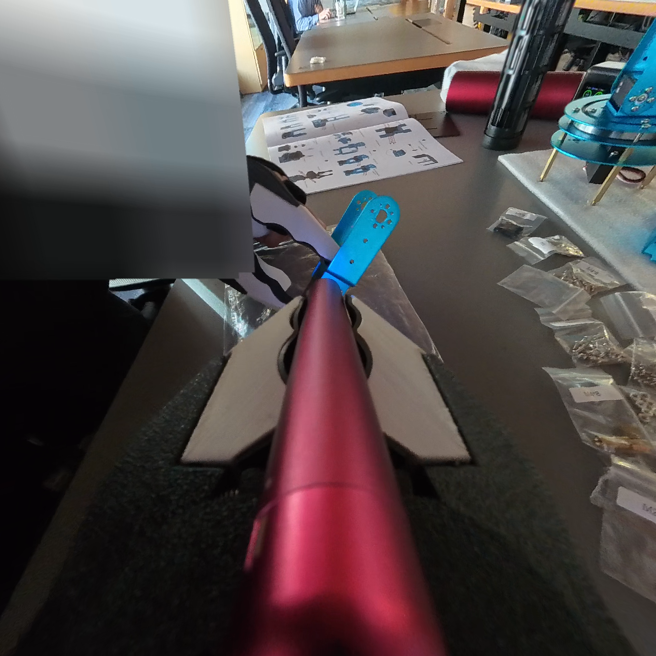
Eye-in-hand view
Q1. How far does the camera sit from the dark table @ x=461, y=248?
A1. It's roughly 29.6 cm from the lens.

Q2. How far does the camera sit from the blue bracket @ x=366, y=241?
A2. It's roughly 19.2 cm from the lens.

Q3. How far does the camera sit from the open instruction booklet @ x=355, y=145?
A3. It's roughly 48.9 cm from the lens.

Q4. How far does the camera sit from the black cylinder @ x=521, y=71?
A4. It's roughly 36.2 cm from the lens.

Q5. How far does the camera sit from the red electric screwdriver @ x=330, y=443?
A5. It's roughly 5.1 cm from the lens.

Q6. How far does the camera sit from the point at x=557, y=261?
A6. It's roughly 26.8 cm from the lens.

